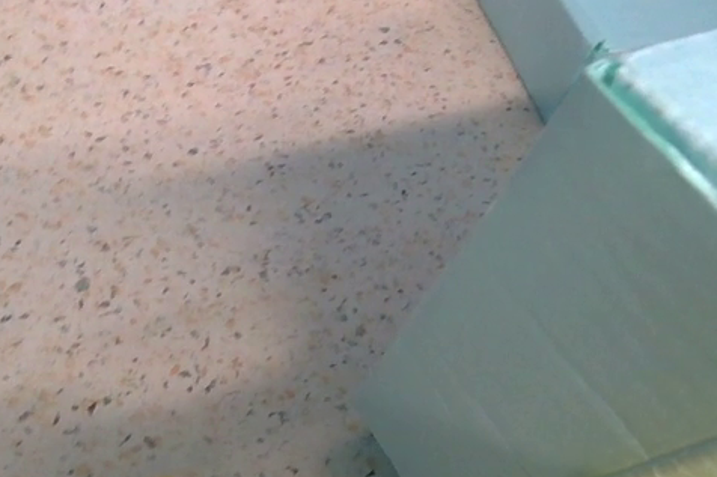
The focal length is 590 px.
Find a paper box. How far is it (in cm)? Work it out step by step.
Position in the image: (640, 313)
Endpoints: (567, 98), (694, 455)
Apparent size = √((694 − 567)² + (455 − 98)²) = 379 px
Real size ≈ 4.7 cm
Depth = focal length × real size ÷ apparent size = 590 × 4.7 ÷ 379 = 7.3 cm
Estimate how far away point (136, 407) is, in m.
0.162
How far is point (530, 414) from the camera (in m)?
0.098
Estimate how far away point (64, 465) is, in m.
0.151
